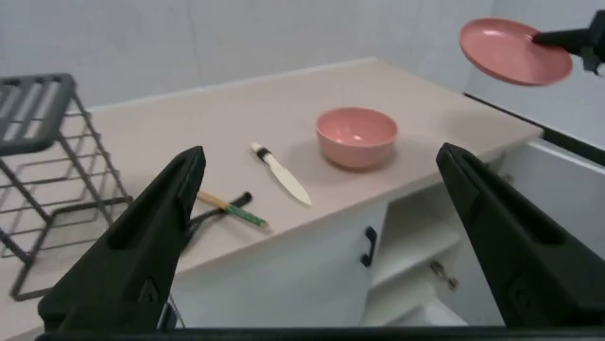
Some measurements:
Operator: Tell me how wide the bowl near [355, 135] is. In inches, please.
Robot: approx. 5.1 in
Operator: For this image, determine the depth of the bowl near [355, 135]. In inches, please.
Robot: approx. 24.6 in
